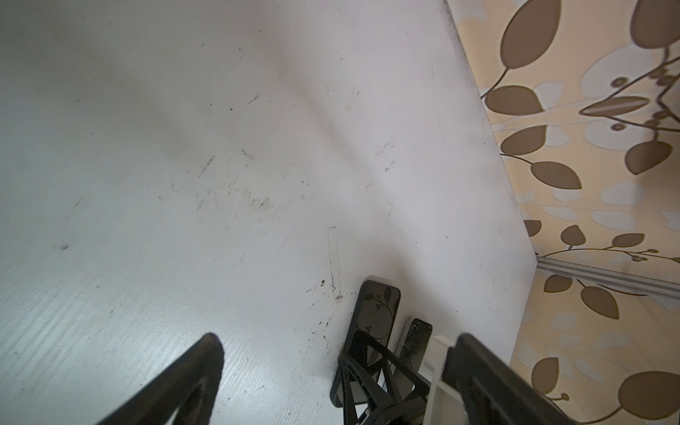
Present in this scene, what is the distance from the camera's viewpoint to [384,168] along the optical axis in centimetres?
32.0

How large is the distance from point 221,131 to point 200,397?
0.577ft

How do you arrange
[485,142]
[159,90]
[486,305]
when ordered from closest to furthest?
[159,90] < [485,142] < [486,305]

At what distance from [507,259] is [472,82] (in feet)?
1.464

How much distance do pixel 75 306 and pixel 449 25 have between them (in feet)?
1.777

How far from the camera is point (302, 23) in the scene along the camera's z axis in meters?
0.232

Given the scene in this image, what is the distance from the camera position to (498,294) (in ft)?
2.051

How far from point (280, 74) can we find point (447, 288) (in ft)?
1.427

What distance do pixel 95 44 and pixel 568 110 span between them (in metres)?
0.656

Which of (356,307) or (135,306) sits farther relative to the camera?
(356,307)

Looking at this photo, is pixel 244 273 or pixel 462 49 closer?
pixel 244 273

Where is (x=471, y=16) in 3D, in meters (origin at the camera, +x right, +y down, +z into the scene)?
(0.225, -0.312, 0.402)

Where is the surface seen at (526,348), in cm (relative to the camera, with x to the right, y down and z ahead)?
(61.6, 41.7, 77.7)

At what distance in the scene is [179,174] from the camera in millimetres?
182

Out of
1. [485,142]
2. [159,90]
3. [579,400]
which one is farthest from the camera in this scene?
[579,400]

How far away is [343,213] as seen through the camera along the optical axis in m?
0.283

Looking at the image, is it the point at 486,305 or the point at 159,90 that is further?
the point at 486,305

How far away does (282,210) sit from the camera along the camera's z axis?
0.236 m

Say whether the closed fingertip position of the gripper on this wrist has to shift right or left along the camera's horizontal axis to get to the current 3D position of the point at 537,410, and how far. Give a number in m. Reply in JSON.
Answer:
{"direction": "right", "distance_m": 0.051}

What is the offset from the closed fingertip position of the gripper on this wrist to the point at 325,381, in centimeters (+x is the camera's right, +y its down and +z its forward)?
(-1.6, 14.2, 19.5)

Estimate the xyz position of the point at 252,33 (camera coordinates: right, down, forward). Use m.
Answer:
(-0.075, -0.145, 0.205)

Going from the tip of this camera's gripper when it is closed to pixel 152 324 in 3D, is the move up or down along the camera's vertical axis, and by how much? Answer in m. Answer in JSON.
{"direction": "down", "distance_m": 0.029}

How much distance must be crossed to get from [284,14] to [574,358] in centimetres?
106.1

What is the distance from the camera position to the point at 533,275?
0.872 metres

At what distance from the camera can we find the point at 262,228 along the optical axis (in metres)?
0.225

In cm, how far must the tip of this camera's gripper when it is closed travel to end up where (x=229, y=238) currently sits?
15.2

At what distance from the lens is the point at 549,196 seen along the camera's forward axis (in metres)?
0.621
